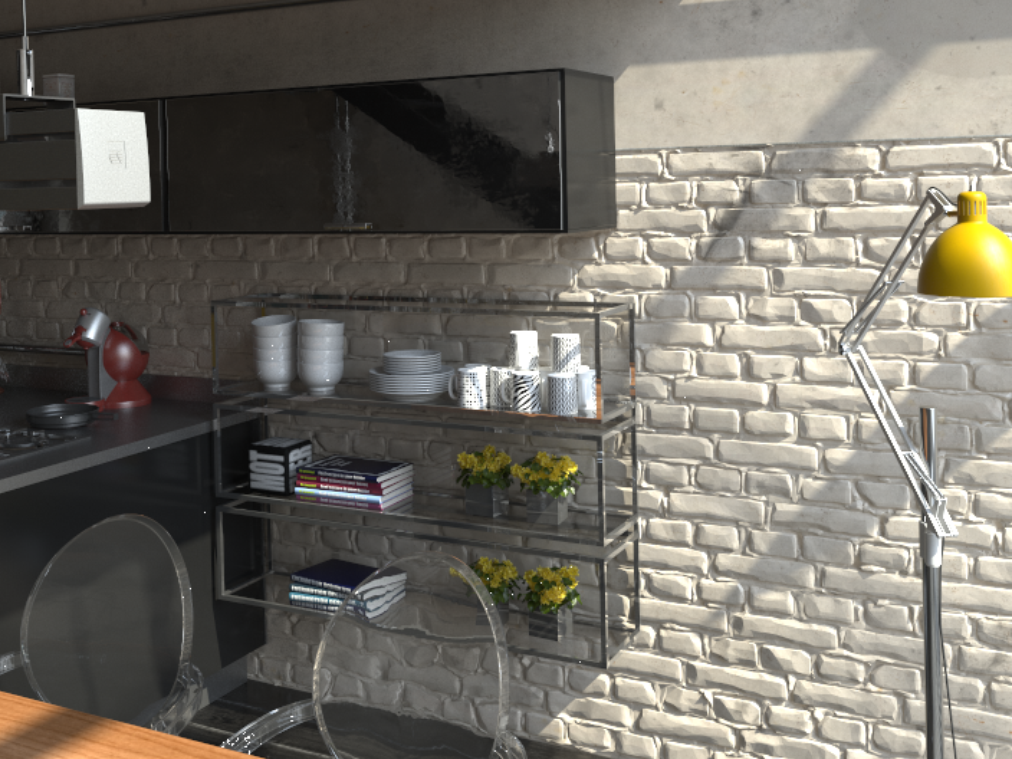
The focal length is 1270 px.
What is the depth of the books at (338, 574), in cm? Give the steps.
Edges: (291, 579), (376, 568)
Physical span ≈ 26.0 cm
Apparent span = √((376 − 291)² + (579 − 568)²) = 86 px
Depth = focal length × physical span ÷ apparent span = 1270 × 26.0 ÷ 86 = 384.0 cm
